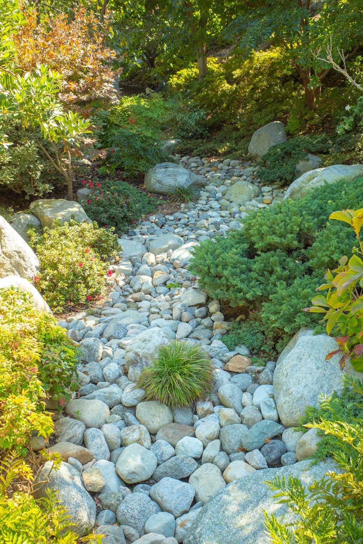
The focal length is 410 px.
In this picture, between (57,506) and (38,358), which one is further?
(38,358)

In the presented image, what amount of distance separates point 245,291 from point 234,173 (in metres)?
5.92

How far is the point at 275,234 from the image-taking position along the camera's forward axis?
4129mm

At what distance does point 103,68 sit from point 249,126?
16.0 ft

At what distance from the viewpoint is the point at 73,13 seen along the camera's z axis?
852 cm

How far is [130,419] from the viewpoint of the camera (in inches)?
122

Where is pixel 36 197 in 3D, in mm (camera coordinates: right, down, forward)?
(-2444, -1257, 6871)

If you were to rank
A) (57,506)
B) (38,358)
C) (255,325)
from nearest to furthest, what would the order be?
(57,506), (38,358), (255,325)

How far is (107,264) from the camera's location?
526cm

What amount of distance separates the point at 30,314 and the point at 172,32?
368 inches

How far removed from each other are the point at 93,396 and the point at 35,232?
10.6 ft

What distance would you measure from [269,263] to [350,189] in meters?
1.29

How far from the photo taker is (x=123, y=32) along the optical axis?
9.14 metres

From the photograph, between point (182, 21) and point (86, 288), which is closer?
point (86, 288)

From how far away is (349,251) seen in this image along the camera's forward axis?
11.9ft

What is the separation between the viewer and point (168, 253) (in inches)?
237

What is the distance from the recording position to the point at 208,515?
7.44 feet

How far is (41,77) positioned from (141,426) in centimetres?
261

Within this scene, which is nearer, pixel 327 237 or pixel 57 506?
pixel 57 506

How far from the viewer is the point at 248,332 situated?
387cm

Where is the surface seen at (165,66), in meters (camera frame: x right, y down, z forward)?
(-0.53, -6.79, 13.43)

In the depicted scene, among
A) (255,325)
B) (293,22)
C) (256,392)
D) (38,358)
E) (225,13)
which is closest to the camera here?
(38,358)

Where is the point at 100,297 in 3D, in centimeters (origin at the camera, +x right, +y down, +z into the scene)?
(-100, 31, 498)
